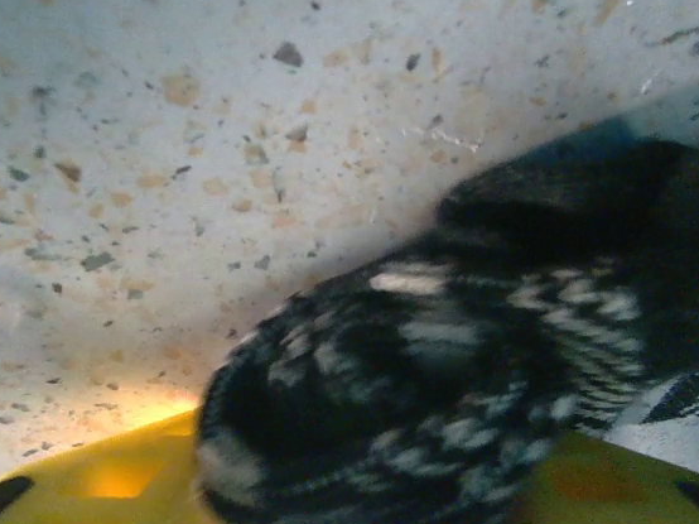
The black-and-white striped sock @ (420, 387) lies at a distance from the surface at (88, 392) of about 5.3 centimetres.
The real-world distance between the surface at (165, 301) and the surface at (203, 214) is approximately 1.6 centimetres.
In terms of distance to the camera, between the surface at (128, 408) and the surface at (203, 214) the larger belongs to the surface at (128, 408).
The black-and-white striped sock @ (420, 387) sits 6.3 centimetres from the camera.
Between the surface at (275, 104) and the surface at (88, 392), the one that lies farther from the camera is the surface at (88, 392).
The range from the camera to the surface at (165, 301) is 6.9 centimetres.
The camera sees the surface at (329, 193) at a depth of 6.3 centimetres.
